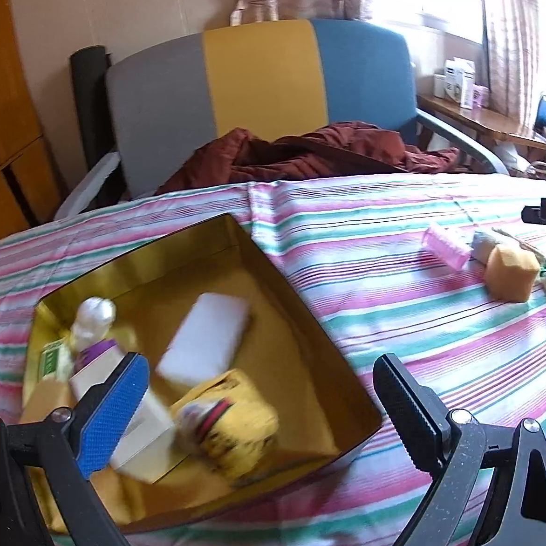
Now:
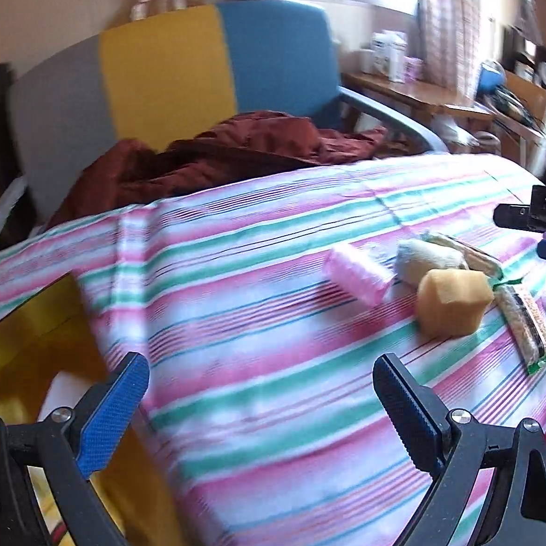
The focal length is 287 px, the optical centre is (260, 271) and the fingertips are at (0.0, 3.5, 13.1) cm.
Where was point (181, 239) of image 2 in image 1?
[309, 210]
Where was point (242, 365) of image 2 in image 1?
[369, 296]
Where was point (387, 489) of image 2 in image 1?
[472, 395]
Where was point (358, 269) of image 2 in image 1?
[447, 241]
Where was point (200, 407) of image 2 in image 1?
[339, 321]
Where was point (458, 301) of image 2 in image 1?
[516, 265]
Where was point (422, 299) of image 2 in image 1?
[491, 266]
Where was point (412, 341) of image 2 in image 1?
[484, 298]
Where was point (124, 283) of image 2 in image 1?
[261, 236]
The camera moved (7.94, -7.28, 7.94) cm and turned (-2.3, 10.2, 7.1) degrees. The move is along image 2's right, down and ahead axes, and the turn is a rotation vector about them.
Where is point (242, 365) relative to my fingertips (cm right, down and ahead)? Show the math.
Same point in image 1: (369, 296)
Lens distortion: small
Corrected for the turn = (369, 296) rotated by (2.3, -10.2, -7.1) degrees = (315, 274)
Shift in y = 274 - 365 = -91 px
Pixels from centre = 274 - 271 = 3 px
Depth = (focal length · move down - pixels from centre · move ahead) / shift = (287 · (-7.28) - 3 · 7.94) / (-91) = (-2089.36 - 23.82) / (-91) = -2113.18 / (-91) = 23.2 cm
Right of the camera ≈ -1.5 cm
Down from the camera ≈ 7.8 cm
Offset = (right, down, depth) - fingertips = (-1.5, 7.8, 23.2) - (0.0, 3.5, 13.1) = (-1.5, 4.3, 10.1) cm
Is that point where the fingertips would close? no
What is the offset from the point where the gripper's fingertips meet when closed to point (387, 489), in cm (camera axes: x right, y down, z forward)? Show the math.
Same point in image 1: (472, 395)
Lens distortion: too large to triangulate
Depth by eye ≈ 14.4 cm
Right of the camera ≈ 9.0 cm
Down from the camera ≈ 15.4 cm
Offset = (right, down, depth) - fingertips = (9.0, 15.4, 14.4) - (0.0, 3.5, 13.1) = (9.0, 11.9, 1.3) cm
Is that point where the fingertips would close? no
